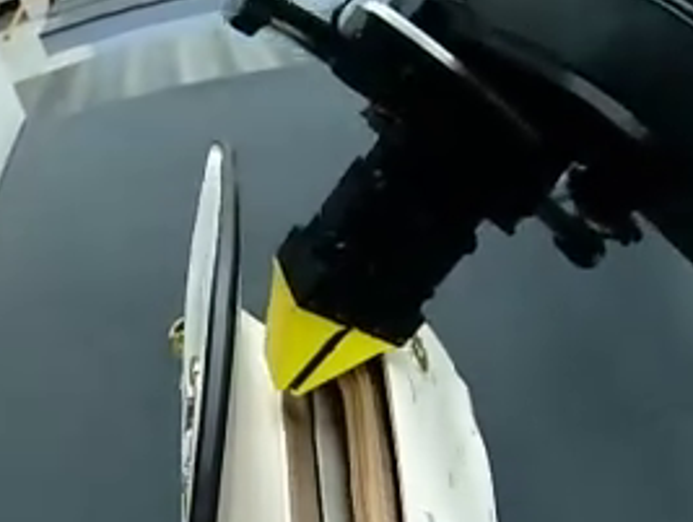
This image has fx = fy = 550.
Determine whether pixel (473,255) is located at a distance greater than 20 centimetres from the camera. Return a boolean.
true
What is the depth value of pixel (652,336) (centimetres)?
around 40.3 centimetres
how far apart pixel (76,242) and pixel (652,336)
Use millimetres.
around 518 millimetres
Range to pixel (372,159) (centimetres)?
around 15.8 centimetres
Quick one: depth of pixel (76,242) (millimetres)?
around 476 millimetres
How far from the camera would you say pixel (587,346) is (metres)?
around 0.394 metres
